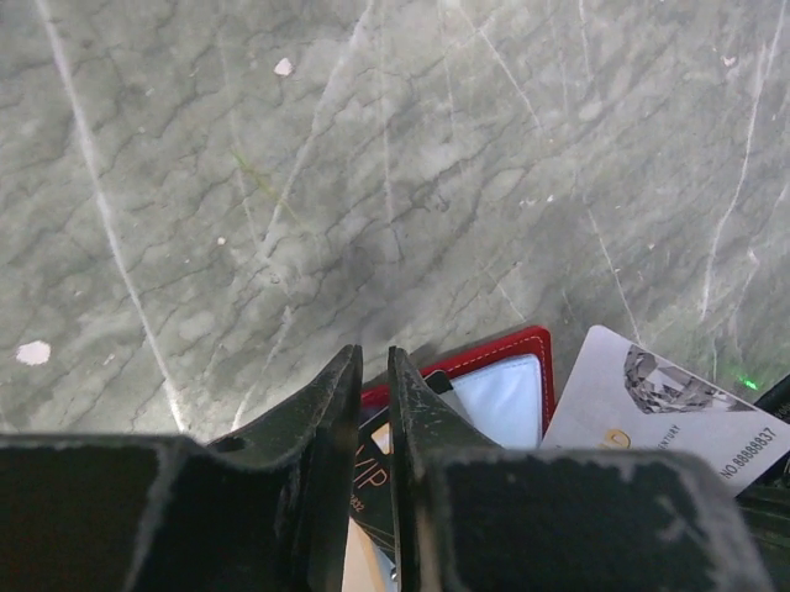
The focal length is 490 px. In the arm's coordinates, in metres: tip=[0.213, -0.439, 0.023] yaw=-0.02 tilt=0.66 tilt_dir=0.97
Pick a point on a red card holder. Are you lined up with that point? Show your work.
Red card holder: at (533, 339)
Spot straight below the gripper: (382, 344)
Offset right in the image ≈ 0.058 m
Offset up in the image ≈ -0.007 m
Image right, in the arm's axes = (cos(yaw), sin(yaw)) = (cos(-0.02), sin(-0.02)) = (1.000, -0.020)
Image up, in the arm's axes = (-sin(yaw), cos(yaw)) = (0.020, 1.000)
Move = offset right × image right + offset up × image up = 0.058 × (1.000, -0.020) + (-0.007) × (0.020, 1.000) = (0.058, -0.008) m
Target = tip + move = (0.213, -0.439) + (0.058, -0.008) = (0.271, -0.447) m
Length of the move = √(0.058² + (-0.008)²) = 0.059 m
Lined up (within 0.02 m)? 0.059 ≥ 0.02, so no
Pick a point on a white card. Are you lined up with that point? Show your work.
White card: at (626, 397)
Spot straight below the gripper: (382, 344)
Offset right in the image ≈ 0.061 m
Offset up in the image ≈ -0.010 m
Image right, in the arm's axes = (cos(yaw), sin(yaw)) = (cos(-0.02), sin(-0.02)) = (1.000, -0.020)
Image up, in the arm's axes = (-sin(yaw), cos(yaw)) = (0.020, 1.000)
Move = offset right × image right + offset up × image up = 0.061 × (1.000, -0.020) + (-0.010) × (0.020, 1.000) = (0.061, -0.011) m
Target = tip + move = (0.213, -0.439) + (0.061, -0.011) = (0.274, -0.450) m
Length of the move = √(0.061² + (-0.011)²) = 0.062 m
Lined up (within 0.02 m)? 0.062 ≥ 0.02, so no
